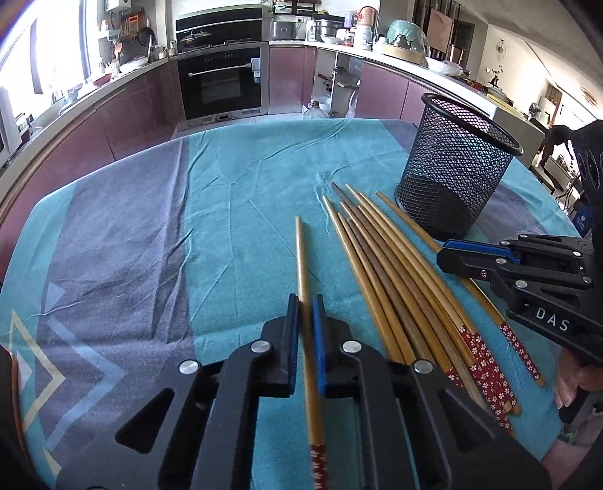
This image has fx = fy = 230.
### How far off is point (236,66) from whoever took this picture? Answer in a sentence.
It's about 1.545 metres away.

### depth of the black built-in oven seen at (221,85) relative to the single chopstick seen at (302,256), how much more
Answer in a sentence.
The gap is 1.509 metres.

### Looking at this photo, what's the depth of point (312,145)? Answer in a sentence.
The camera is 0.239 metres from point (312,145).

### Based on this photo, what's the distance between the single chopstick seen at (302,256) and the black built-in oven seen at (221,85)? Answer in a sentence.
The distance is about 2.216 metres.

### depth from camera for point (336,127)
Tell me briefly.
About 0.264 metres.

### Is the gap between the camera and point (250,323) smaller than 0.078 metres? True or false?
false

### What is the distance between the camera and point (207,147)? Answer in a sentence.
It's roughly 0.219 metres from the lens.

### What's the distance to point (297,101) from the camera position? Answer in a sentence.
Its depth is about 2.010 metres.

